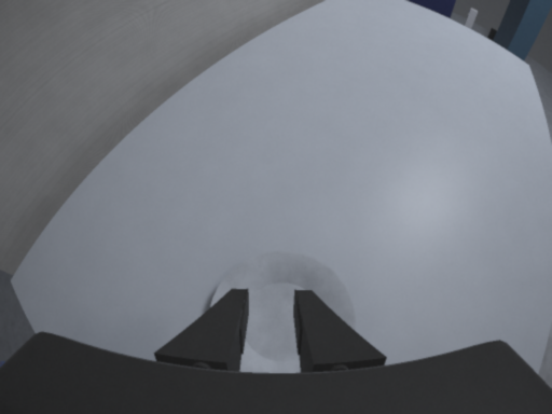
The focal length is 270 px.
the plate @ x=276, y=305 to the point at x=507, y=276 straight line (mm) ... 397
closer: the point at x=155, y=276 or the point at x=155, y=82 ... point at x=155, y=276
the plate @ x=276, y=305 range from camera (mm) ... 329
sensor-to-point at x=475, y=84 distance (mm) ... 571
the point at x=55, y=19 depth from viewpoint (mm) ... 251
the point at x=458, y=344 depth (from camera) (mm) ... 286
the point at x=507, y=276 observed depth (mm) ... 324
